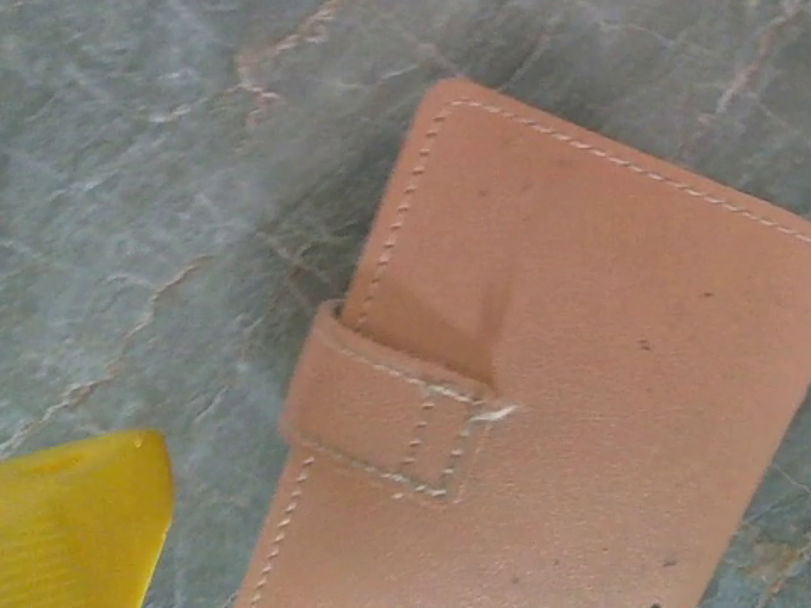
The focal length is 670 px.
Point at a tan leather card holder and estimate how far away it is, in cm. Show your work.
Location: (630, 377)
Edge pixels: (310, 336), (738, 516)
Span in pixels = √((738 - 310)² + (516 - 336)²) = 464 px
Actual span ≈ 7.8 cm
Depth = focal length × actual span / span in pixels = 670 × 7.8 / 464 = 11.3 cm
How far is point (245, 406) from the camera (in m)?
0.13
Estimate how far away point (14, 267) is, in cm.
12.4
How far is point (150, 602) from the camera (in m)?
0.14
